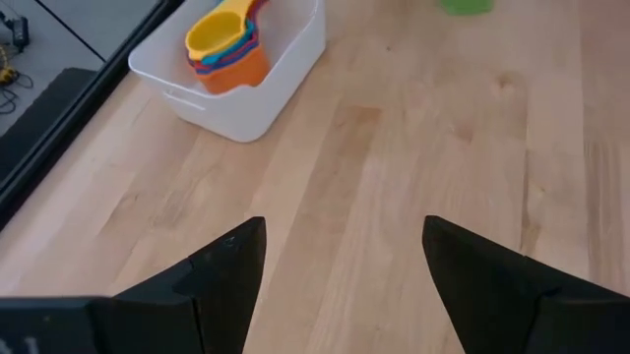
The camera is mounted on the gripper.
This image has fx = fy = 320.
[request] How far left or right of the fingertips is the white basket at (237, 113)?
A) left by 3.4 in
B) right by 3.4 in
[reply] A) left by 3.4 in
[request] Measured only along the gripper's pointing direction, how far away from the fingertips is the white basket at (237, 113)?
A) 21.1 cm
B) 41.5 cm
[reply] A) 21.1 cm
